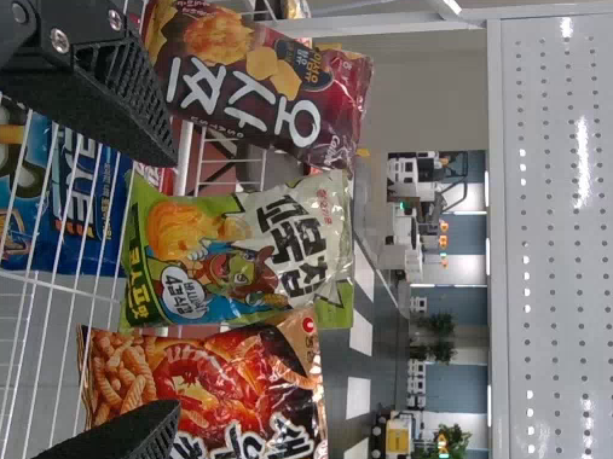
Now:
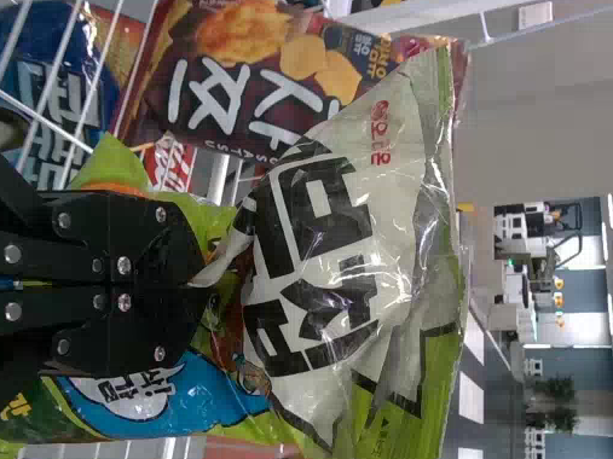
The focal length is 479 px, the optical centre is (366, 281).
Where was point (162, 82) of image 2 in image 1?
[162, 73]
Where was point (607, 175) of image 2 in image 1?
[485, 133]
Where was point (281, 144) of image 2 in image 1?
[246, 124]
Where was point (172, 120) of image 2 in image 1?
[169, 100]
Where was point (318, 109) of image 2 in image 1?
[272, 102]
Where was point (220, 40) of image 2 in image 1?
[203, 44]
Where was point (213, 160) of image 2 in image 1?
[182, 123]
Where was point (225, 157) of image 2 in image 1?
[191, 122]
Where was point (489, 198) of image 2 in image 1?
[384, 146]
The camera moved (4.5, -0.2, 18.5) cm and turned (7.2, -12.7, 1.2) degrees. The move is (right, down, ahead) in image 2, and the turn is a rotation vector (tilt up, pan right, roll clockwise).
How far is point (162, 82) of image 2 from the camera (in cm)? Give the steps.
Same point in image 1: (162, 73)
Lens distortion: small
Corrected for the turn = (162, 73) rotated by (-7.2, 12.7, -1.2) degrees = (281, 155)
Disparity in x = 281 - 162 = 119 px
Pixels from centre = 281 - 366 = -85 px
Depth = (focal length · move right - pixels from centre · move ahead) / disparity = (479 · 4.5 - (-85) · 18.5) / 119 = (2155.5 - (-1572.5)) / 119 = 3728 / 119 = 31.3 cm
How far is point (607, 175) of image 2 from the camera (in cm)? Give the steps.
Same point in image 1: (485, 133)
Lens distortion: small
Corrected for the turn = (485, 133) rotated by (-7.2, 12.7, -1.2) degrees = (598, 184)
Disparity in x = 598 - 607 = -9 px, too small to triangulate
Depth ≈ 196.2 cm
